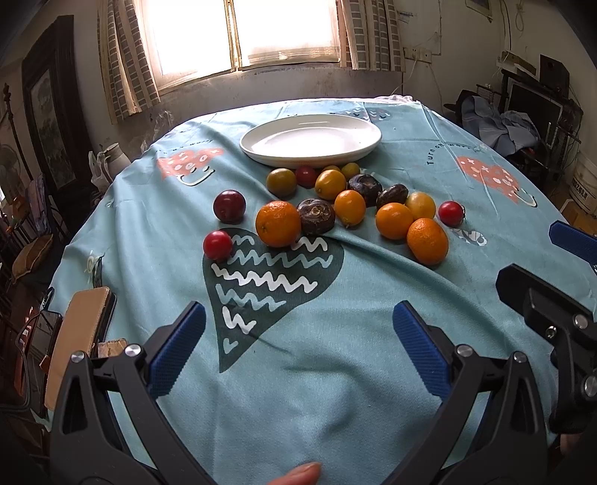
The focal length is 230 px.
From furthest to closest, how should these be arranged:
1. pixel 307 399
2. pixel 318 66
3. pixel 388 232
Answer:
1. pixel 318 66
2. pixel 388 232
3. pixel 307 399

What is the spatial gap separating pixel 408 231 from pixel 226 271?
0.601 feet

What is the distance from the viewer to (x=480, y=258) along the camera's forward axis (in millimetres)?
182

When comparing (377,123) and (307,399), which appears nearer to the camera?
(307,399)

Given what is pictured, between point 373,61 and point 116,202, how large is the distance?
1.125 meters

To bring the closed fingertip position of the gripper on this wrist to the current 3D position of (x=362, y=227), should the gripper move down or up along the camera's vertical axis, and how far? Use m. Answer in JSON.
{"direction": "up", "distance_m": 0.044}

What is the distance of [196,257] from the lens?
0.763 feet

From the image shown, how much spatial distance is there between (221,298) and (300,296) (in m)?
0.071

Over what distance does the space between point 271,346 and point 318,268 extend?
8.3 cm

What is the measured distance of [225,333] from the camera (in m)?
0.168

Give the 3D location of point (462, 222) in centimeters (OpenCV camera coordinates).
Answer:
(19.8, -1.7, 22.6)

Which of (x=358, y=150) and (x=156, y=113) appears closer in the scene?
(x=358, y=150)

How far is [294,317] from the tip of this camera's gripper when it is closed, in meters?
0.048

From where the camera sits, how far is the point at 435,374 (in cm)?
6.2

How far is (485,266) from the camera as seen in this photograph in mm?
172

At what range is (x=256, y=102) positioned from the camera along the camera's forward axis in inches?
42.49

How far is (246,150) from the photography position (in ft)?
1.112

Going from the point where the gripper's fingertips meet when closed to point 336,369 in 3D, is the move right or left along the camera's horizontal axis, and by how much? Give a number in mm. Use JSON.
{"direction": "right", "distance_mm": 26}

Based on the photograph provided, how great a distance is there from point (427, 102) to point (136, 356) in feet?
5.134

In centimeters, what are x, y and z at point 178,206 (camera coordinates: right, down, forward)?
(-17.6, -4.4, 30.0)

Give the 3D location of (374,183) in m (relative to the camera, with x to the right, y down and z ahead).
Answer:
(0.094, -0.066, 0.270)

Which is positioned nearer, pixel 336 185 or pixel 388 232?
pixel 388 232

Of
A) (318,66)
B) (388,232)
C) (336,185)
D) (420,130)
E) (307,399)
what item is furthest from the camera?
(318,66)

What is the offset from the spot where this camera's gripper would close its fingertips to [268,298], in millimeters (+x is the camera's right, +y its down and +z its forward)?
(-25, 17, 57)

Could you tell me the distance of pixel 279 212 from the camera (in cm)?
21.6

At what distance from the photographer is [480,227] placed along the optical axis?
0.213 metres

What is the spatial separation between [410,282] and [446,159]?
279mm
